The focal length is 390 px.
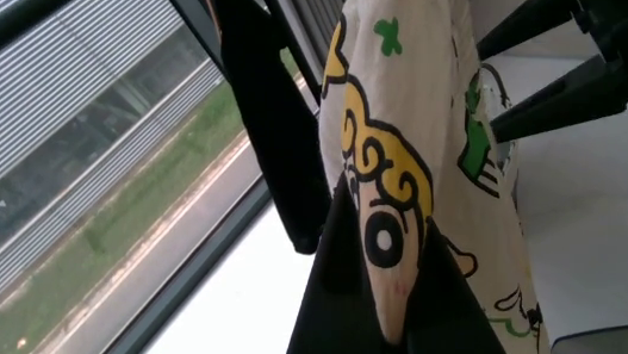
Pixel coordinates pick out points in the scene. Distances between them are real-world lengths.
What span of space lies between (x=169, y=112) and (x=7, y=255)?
2.194ft

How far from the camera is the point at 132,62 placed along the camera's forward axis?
1.33 meters

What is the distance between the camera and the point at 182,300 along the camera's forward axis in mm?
1598

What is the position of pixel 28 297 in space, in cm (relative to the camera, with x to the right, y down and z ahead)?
(-93.6, 39.6, 132.2)

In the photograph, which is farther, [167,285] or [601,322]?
[167,285]

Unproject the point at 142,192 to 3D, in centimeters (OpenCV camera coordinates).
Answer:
(-63.6, 5.9, 148.9)

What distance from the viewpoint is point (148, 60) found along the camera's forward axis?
53.49 inches

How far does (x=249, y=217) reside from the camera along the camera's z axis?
1745 millimetres

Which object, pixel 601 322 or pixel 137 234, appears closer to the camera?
pixel 601 322

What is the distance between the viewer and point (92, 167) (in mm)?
1342

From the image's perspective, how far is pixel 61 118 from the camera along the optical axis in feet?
4.06

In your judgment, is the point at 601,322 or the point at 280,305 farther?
the point at 280,305

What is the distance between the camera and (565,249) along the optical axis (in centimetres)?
113.4

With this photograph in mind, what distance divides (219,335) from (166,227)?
0.48 meters

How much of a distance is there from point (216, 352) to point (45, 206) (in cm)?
73.5

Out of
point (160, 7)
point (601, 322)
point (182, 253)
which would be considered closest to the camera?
point (601, 322)

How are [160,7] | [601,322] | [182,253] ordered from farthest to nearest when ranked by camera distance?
[182,253]
[160,7]
[601,322]

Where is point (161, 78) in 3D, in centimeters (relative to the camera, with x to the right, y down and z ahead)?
(-53.2, -34.6, 140.6)

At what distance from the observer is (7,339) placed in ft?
4.31

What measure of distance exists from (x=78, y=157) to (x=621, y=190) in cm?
175.1

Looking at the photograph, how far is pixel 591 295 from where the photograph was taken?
102.6 cm

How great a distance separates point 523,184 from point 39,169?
1579 mm

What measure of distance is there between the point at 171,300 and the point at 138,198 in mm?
432
